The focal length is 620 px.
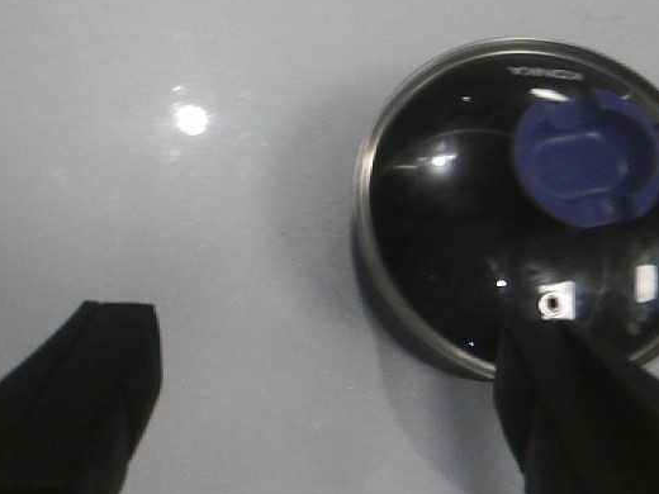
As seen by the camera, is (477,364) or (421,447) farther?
(421,447)

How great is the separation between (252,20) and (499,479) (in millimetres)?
322

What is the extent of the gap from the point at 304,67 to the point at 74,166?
0.159m

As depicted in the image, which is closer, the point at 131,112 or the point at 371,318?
the point at 371,318

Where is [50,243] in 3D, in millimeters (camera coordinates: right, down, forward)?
(-163, -2, 367)

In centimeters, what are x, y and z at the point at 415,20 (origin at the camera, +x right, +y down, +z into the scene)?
(5.9, -15.7, 42.3)

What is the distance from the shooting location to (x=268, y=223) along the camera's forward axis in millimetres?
378

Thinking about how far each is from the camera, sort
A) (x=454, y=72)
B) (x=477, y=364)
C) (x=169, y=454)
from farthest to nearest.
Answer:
(x=169, y=454) → (x=454, y=72) → (x=477, y=364)

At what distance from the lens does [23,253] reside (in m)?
0.364

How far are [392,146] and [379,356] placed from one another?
0.125m

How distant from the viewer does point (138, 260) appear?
1.204 ft

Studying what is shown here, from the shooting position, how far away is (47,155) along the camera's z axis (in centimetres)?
38.2

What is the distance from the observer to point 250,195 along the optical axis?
38.2 cm

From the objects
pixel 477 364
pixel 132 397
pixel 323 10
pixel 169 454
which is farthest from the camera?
pixel 323 10

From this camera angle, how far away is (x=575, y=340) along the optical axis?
9.9cm

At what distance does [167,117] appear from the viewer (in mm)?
393

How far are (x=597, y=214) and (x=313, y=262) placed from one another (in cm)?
17.3

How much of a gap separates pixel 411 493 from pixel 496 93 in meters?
0.215

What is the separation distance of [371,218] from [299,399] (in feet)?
0.396

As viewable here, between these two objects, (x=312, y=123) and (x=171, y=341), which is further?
(x=312, y=123)

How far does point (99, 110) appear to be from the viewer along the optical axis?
392 millimetres

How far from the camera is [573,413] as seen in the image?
0.087 metres

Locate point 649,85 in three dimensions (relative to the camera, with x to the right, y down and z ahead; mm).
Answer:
(165, -83, 317)
